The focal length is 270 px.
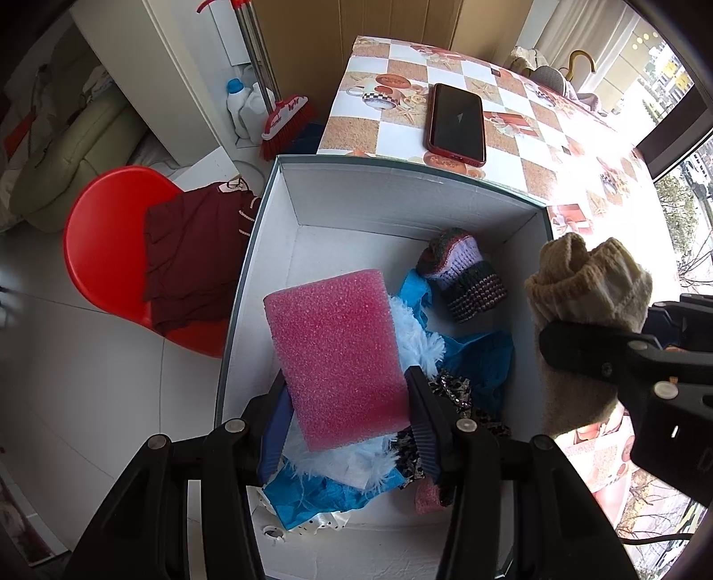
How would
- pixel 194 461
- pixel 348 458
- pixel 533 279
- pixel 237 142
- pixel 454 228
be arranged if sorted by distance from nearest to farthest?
1. pixel 194 461
2. pixel 533 279
3. pixel 348 458
4. pixel 454 228
5. pixel 237 142

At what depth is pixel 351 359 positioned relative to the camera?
101 millimetres

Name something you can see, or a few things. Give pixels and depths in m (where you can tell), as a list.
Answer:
- open white box (401, 210): 0.214 m
- purple knit hat (464, 277): 0.198 m
- pink foam block (334, 362): 0.100 m
- checkered table (513, 147): 0.286 m
- red-cased phone (457, 123): 0.281 m
- red chair (103, 250)

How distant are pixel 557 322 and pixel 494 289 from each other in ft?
0.371

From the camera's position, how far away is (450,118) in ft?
0.926

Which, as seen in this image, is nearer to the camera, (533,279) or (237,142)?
(533,279)

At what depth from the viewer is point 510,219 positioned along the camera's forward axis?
0.188 meters

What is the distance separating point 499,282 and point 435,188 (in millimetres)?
88

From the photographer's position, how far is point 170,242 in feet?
1.629

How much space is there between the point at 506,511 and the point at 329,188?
281mm

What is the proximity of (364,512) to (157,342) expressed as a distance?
0.912 m

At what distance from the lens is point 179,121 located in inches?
26.00

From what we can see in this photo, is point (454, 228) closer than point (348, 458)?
No

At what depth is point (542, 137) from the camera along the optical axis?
29.4 centimetres

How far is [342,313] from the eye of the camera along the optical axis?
100 mm

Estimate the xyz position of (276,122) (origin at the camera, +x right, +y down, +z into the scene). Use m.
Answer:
(-0.230, -0.565, 0.694)

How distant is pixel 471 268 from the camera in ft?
0.649

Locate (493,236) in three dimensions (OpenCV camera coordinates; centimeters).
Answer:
(13.0, -6.2, 22.0)
